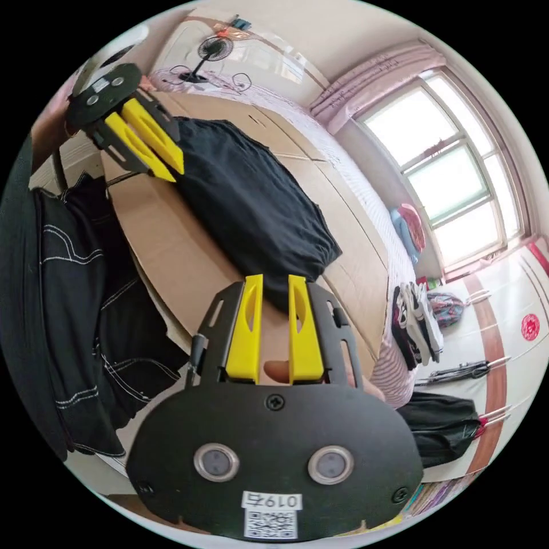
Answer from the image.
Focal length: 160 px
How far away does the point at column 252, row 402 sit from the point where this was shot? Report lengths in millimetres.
Approx. 45 mm.
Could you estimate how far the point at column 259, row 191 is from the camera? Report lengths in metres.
Approx. 0.416 m.
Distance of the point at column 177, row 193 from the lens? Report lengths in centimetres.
Approx. 29.0 cm.
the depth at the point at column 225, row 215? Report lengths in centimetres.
Approx. 29.8 cm.
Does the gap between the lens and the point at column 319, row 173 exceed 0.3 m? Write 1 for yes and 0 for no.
1
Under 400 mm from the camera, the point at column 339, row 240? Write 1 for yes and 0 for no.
0
